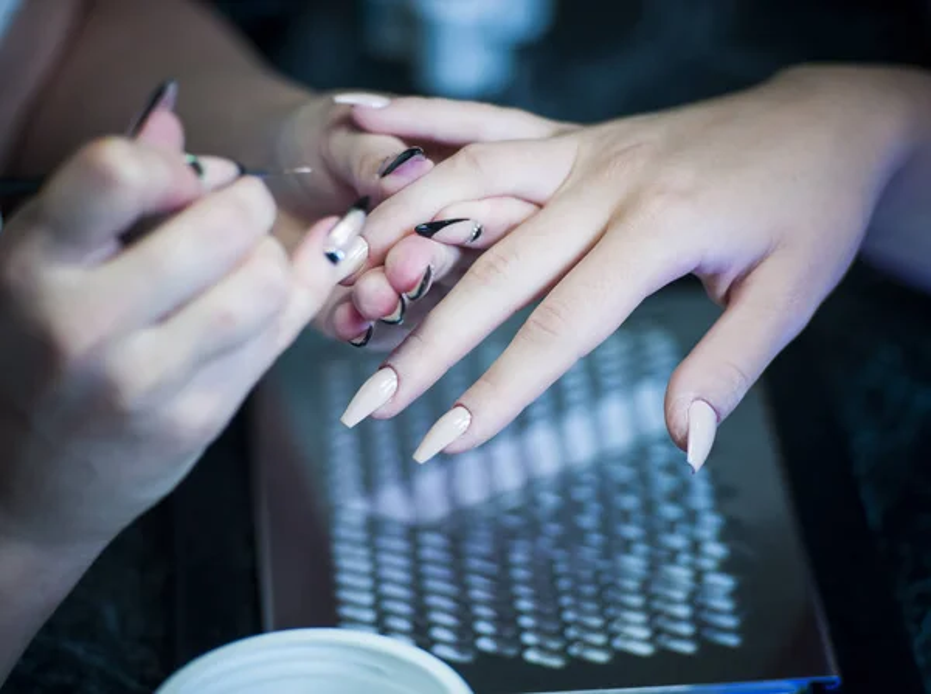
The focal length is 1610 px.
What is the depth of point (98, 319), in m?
0.349
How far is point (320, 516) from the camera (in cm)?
47.0
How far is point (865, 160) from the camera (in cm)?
49.2
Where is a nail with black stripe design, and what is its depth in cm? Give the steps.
Pixel: (452, 230)
Endpoints: (415, 230), (483, 230)
Size in pixels = 483 − 415 = 68 px
Physical size ≈ 2.0 cm
Depth = focal length × physical size / size in pixels = 1610 × 2.0 / 68 = 47.4 cm
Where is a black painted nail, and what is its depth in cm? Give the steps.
Pixel: (154, 103)
Endpoints: (128, 134), (176, 81)
Size in pixels = √((176 − 128)² + (134 − 81)²) = 72 px
Physical size ≈ 1.8 cm
Depth = focal length × physical size / size in pixels = 1610 × 1.8 / 72 = 40.2 cm
